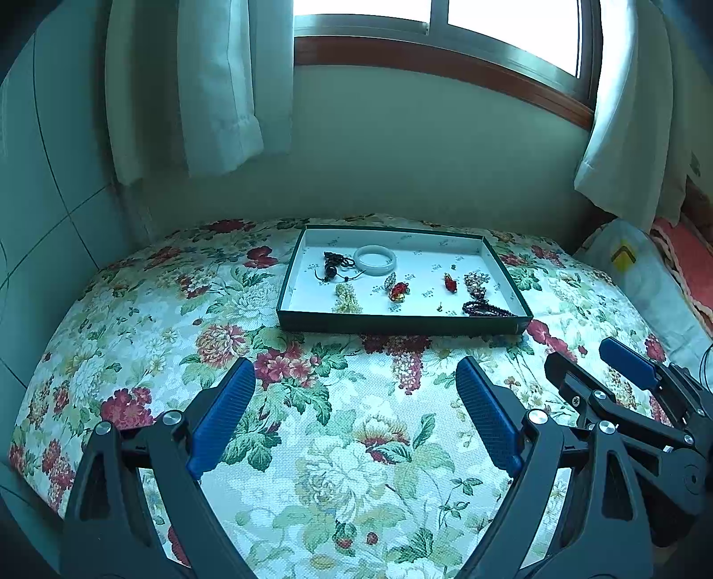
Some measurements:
Q1. Compute the depth of the spot at pixel 306,415 in camera coordinates.
A1. 9.7 inches

Q2. Pick the nearer of the spot at pixel 387,107 and the spot at pixel 329,479.
A2. The spot at pixel 329,479

Q3. Camera distance of the spot at pixel 460,279?
A3. 16.7 inches

Q4. How far is the spot at pixel 505,140 from me, looking through this camera?
A4. 21.0 inches

